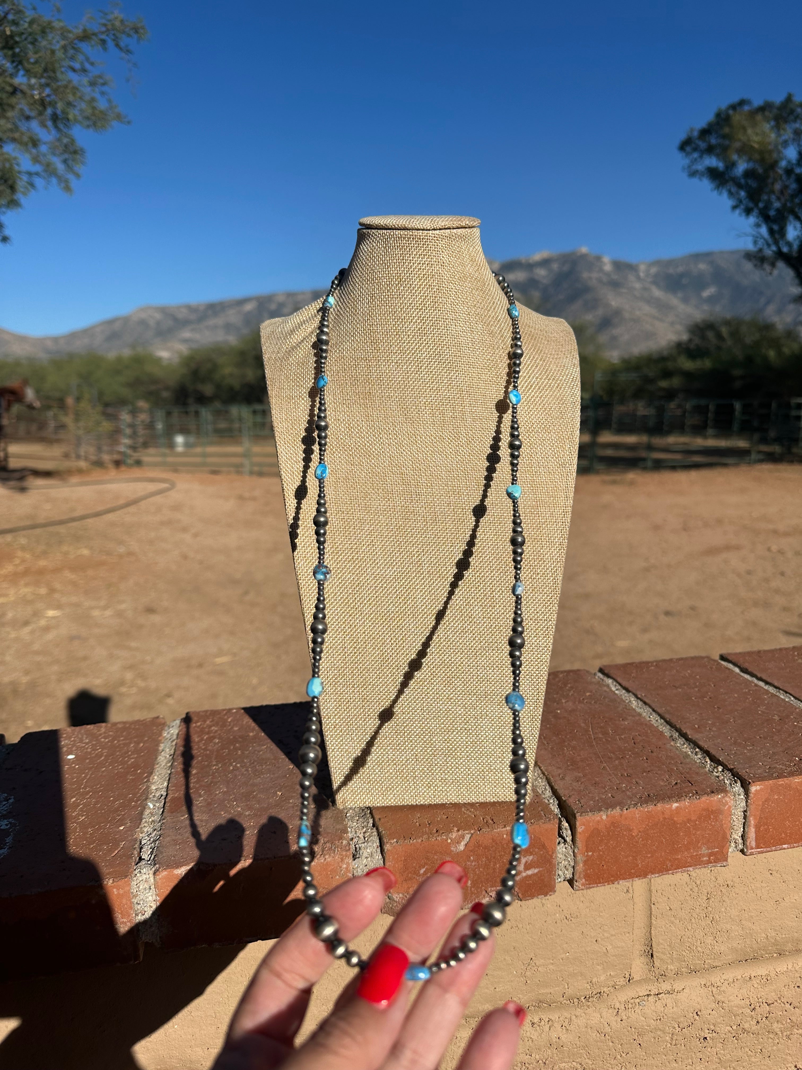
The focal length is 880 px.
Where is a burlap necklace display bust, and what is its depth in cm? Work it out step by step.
Position in the image: (425, 507)
Edge pixels: (420, 216), (429, 798)
Size in pixels = √((429 - 420)² + (798 - 216)²) = 582 px
Physical size ≈ 34.0 cm
Depth = focal length · physical size / size in pixels = 880 · 34.0 / 582 = 51.4 cm
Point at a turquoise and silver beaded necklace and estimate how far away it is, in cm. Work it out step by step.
Position in the image: (320, 632)
Edge pixels: (341, 274), (411, 980)
Size in pixels = √((411 - 341)² + (980 - 274)²) = 709 px
Physical size ≈ 35.7 cm
Depth = focal length · physical size / size in pixels = 880 · 35.7 / 709 = 44.3 cm
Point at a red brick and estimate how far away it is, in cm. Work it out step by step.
Position in the image: (239, 829)
Edge pixels: (223, 943), (253, 710)
Size in pixels = √((253 - 223)² + (943 - 710)²) = 235 px
Physical size ≈ 13.0 cm
Depth = focal length · physical size / size in pixels = 880 · 13.0 / 235 = 48.7 cm
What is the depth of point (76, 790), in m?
0.54
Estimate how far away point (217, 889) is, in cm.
46.8
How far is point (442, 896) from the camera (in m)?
0.37
